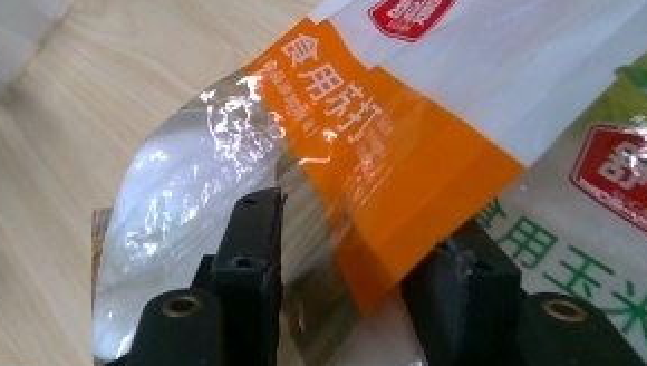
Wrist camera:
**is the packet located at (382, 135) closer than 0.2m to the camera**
Yes.

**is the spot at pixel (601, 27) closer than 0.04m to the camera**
No.

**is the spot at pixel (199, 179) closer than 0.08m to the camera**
No.

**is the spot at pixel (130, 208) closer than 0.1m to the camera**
No.

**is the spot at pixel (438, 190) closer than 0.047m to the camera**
No.

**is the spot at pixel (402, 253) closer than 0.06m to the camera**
No.

